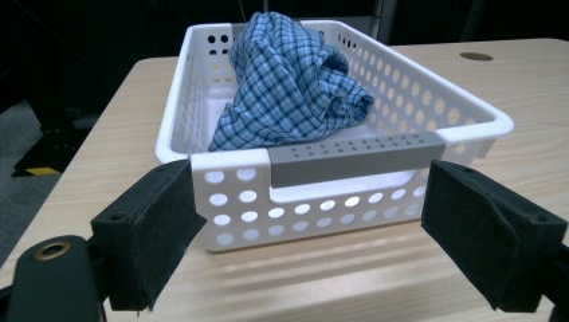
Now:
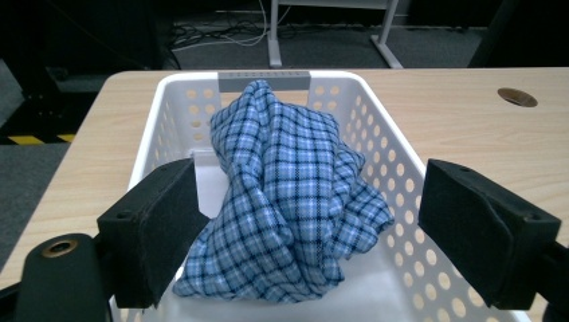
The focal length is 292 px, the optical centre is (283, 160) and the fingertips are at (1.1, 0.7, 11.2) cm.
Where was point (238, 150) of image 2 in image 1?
[253, 37]
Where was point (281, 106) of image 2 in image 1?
[280, 15]
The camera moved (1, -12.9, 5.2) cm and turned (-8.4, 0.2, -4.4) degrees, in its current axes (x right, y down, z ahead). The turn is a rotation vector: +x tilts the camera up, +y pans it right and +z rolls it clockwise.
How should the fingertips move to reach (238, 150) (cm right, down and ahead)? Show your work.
Match in image 1: (253, 37)
Lens distortion: small
Without the rotation = (253, 37) rotated by (8.4, -0.2, 4.4) degrees = (262, -19)
Parallax in y = -19 - 150 = -169 px
Pixels from centre = -19 - 160 = -179 px
Depth = (focal length * move down - pixels from centre * move ahead) / parallax = (292 * (-12.9) - (-179) * 5.2) / (-169) = (-3766.8 - (-930.8)) / (-169) = -2836 / (-169) = 16.8 cm
Right of the camera = (x - centre x) * depth / focal length = (238 - 283) * 16.8 / 292 = -2.6 cm
Down from the camera = (y - centre y) * depth / focal length = (150 - 160) * 16.8 / 292 = -0.6 cm
Offset = (right, down, depth) - fingertips = (-2.6, -0.6, 16.8) - (1.1, 0.7, 11.2) = (-3.7, -1.3, 5.6) cm
If I closed now, would that point be between the fingertips? no
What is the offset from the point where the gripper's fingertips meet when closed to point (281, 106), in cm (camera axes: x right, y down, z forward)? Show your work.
Match in image 1: (280, 15)
Lens distortion: small
Without the rotation = (280, 15) rotated by (8.4, -0.2, 4.4) degrees = (293, -43)
Parallax in y = -43 - 106 = -149 px
Pixels from centre = -43 - 160 = -203 px
Depth = (focal length * move down - pixels from centre * move ahead) / parallax = (292 * (-12.9) - (-203) * 5.2) / (-149) = (-3766.8 - (-1055.6)) / (-149) = -2711.2 / (-149) = 18.2 cm
Right of the camera = (x - centre x) * depth / focal length = (281 - 283) * 18.2 / 292 = -0.1 cm
Down from the camera = (y - centre y) * depth / focal length = (106 - 160) * 18.2 / 292 = -3.4 cm
Offset = (right, down, depth) - fingertips = (-0.1, -3.4, 18.2) - (1.1, 0.7, 11.2) = (-1.2, -4.1, 7.0) cm
If I closed now, would that point be between the fingertips? no
